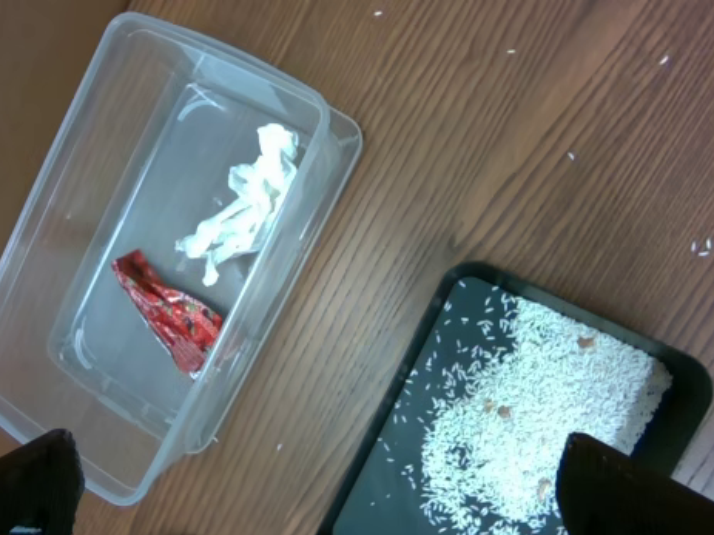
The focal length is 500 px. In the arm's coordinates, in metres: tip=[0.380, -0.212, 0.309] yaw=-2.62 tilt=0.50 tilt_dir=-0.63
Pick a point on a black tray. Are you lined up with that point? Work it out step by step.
Black tray: pixel (685, 401)
Spot straight below the gripper: (403, 327)
Gap right in the image ≈ 0.195 m
Gap up in the image ≈ -0.044 m
Image right, in the arm's axes = (cos(yaw), sin(yaw)) = (cos(-2.62), sin(-2.62)) = (-0.867, -0.498)
Image up, in the arm's axes = (-sin(yaw), cos(yaw)) = (0.498, -0.867)
Move = gap right × image right + gap up × image up = 0.195 × (-0.867, -0.498) + (-0.044) × (0.498, -0.867) = (-0.191, -0.059) m
Target = tip + move = (0.380, -0.212) + (-0.191, -0.059) = (0.189, -0.271) m
Length of the move = √((-0.191)² + (-0.059)²) = 0.200 m
Lined up (within 0.02 m)? 0.200 ≥ 0.02, so no
